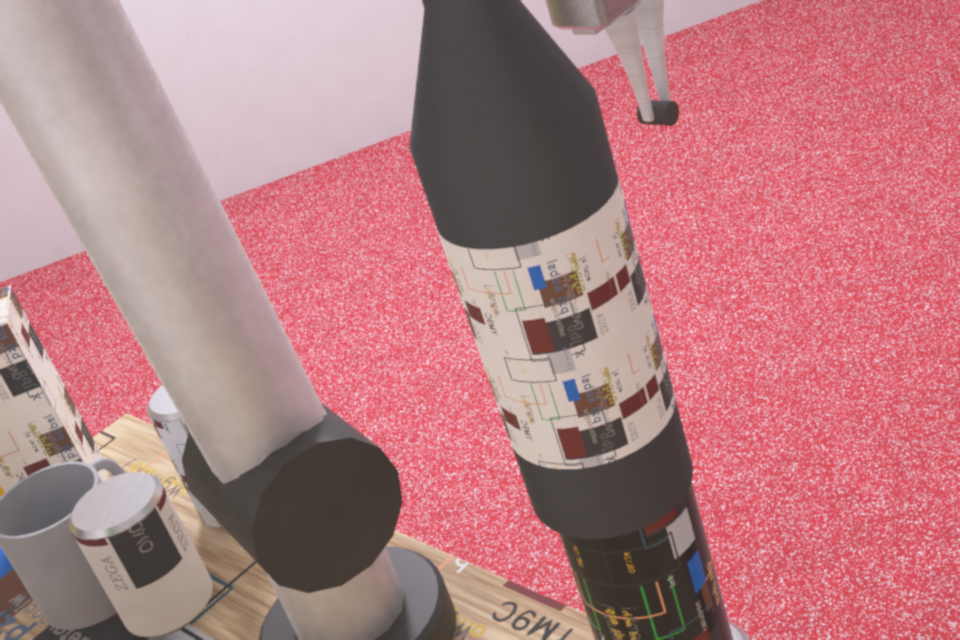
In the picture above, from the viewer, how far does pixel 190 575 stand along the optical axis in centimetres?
104.5

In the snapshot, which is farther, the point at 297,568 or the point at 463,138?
the point at 297,568

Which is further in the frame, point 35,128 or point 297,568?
point 297,568

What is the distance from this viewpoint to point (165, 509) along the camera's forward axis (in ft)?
3.355

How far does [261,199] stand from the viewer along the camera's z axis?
383.2 centimetres

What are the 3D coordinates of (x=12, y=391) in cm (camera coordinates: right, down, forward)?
(-39.1, 6.0, 114.5)

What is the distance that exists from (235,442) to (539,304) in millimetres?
354

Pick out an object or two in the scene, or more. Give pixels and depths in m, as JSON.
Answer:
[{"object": "cap", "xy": [662, 113], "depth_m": 0.965}, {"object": "box", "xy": [34, 404], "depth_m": 1.155}]

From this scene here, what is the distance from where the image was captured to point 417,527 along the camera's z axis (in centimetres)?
240.9

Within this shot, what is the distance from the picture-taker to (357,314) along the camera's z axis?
10.231 feet

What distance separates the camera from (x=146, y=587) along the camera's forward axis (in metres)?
1.022

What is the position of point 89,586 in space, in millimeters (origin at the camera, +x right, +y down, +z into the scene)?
(-306, 209, 1072)

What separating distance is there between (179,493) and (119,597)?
188 millimetres

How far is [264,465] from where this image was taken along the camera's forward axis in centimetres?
83.7

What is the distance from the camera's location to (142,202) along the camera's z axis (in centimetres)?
74.6

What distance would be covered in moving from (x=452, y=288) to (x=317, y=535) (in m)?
2.249

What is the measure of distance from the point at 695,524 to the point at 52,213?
3458 mm

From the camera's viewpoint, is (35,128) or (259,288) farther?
(259,288)
